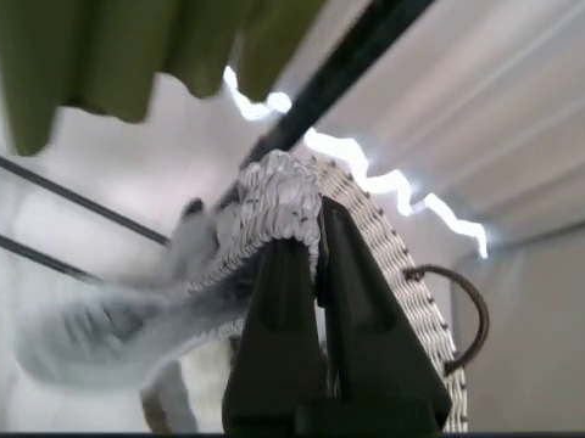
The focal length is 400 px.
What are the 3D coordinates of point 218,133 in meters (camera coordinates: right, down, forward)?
(-0.200, -0.233, 1.059)

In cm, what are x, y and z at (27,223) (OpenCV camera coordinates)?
(-50.7, 0.8, 72.8)

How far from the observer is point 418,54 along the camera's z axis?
99.6 cm

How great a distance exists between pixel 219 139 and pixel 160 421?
0.685 metres

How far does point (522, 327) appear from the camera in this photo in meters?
1.108

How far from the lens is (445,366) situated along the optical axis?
53.6cm

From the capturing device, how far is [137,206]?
85.4cm

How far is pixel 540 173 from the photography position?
46.76 inches

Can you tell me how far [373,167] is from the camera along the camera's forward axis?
1.337 metres

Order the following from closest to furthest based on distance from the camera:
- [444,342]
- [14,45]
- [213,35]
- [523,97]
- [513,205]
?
[14,45]
[213,35]
[444,342]
[523,97]
[513,205]

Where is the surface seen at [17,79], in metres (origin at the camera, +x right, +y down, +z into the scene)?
(-0.261, -0.133, 0.360)

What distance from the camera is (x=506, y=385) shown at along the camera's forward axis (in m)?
1.066

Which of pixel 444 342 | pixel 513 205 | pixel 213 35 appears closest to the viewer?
pixel 213 35

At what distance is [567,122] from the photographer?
104.0 centimetres

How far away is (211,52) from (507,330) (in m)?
1.106

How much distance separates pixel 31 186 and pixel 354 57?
711mm

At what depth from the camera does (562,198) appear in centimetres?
124.0

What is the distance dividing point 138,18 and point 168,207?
1.866 ft

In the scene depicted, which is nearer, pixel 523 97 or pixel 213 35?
pixel 213 35

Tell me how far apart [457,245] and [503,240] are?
166 mm

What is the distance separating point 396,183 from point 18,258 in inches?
43.57

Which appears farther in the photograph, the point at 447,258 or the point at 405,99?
the point at 447,258
